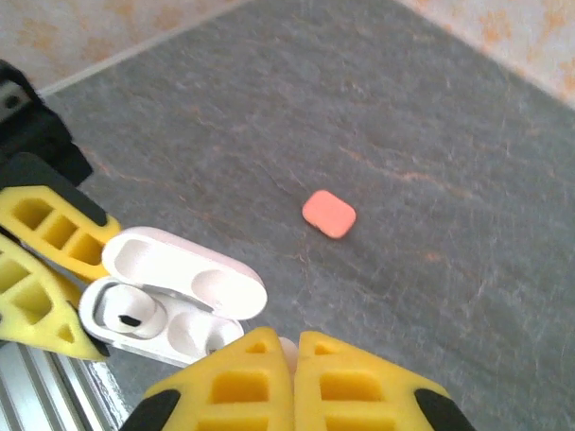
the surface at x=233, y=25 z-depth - 63.5 centimeters
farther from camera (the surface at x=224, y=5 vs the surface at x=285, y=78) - The surface at x=224, y=5
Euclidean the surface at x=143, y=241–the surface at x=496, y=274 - 40.4 centimeters
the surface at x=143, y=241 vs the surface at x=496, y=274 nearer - The surface at x=143, y=241
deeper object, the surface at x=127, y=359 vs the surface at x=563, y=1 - The surface at x=563, y=1
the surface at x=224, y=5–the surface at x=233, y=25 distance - 8.0 centimeters
